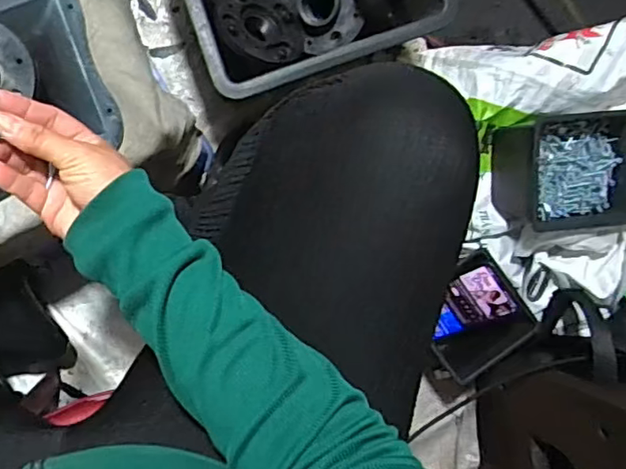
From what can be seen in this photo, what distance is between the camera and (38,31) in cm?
52.6

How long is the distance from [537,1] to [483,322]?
1.406 feet

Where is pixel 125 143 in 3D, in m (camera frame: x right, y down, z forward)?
(-0.182, -0.088, 0.551)

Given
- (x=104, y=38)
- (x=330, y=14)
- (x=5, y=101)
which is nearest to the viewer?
(x=5, y=101)

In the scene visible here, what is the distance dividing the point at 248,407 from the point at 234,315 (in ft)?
0.190

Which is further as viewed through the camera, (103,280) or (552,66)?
(552,66)

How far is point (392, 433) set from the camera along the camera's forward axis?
1.230ft

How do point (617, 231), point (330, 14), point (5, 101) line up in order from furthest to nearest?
point (617, 231), point (330, 14), point (5, 101)

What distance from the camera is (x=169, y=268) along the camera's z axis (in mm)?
366

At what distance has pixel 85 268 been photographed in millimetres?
381

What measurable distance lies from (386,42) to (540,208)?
0.281 meters

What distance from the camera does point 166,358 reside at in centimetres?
37.4

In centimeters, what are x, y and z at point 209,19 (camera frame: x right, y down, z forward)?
(-10.1, -20.9, 56.6)

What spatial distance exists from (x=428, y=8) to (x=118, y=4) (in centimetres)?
31.1

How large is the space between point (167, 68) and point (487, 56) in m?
0.421

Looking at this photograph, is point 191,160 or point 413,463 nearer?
point 413,463

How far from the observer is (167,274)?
14.37 inches

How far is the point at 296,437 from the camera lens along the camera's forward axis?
34.8 cm

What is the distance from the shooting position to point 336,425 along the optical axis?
1.159 ft

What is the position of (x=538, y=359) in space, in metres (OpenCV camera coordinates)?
(0.307, 0.174, 0.840)

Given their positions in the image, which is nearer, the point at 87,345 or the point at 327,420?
the point at 327,420

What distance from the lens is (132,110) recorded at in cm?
54.6

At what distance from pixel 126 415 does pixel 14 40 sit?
321 mm
